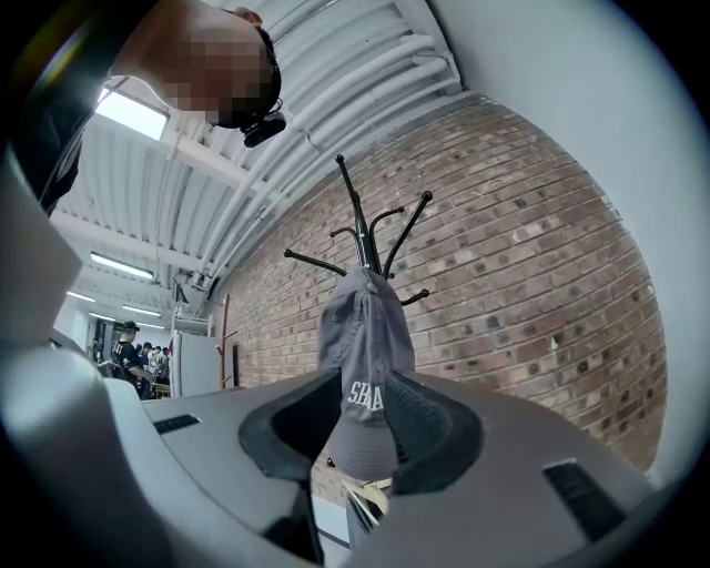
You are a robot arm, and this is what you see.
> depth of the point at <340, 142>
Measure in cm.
95.1 centimeters
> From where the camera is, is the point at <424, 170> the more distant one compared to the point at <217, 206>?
no
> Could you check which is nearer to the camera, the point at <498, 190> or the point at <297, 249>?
the point at <498, 190>
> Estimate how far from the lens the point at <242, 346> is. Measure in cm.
133.6 centimeters
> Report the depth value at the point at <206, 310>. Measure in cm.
280.9 centimeters
